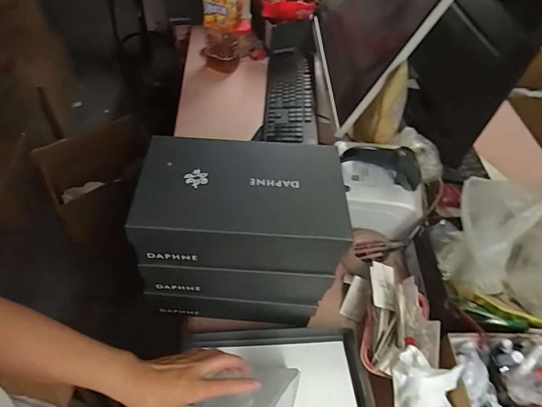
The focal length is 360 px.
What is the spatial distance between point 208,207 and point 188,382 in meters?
0.218

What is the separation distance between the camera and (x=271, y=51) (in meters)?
1.238

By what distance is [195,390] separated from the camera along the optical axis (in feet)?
1.379

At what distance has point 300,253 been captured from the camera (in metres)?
0.511

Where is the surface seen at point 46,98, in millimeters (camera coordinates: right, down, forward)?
(-1118, -520, 1717)

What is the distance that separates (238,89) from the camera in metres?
1.136

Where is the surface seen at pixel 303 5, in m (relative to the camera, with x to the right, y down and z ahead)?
(0.097, -0.608, 1.135)

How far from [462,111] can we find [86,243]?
1.321 m

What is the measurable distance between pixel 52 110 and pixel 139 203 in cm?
166.7

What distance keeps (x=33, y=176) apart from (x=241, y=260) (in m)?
1.111

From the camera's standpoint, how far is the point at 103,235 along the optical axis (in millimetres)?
1392

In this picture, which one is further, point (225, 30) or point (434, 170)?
point (225, 30)

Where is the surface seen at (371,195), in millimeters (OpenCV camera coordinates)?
(198, -15, 751)

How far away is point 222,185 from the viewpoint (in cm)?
52.2

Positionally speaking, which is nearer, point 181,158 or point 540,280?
point 181,158

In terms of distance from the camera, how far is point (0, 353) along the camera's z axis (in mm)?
347

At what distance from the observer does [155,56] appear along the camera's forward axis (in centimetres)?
156.2

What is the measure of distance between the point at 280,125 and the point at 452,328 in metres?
0.633

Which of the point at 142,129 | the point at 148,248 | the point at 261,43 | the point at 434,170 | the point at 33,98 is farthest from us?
the point at 33,98

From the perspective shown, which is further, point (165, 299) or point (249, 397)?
point (165, 299)

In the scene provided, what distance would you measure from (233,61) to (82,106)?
1.284 m

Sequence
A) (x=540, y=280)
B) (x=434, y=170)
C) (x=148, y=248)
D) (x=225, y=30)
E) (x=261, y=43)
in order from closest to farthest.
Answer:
(x=148, y=248) < (x=540, y=280) < (x=434, y=170) < (x=225, y=30) < (x=261, y=43)

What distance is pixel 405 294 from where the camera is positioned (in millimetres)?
659
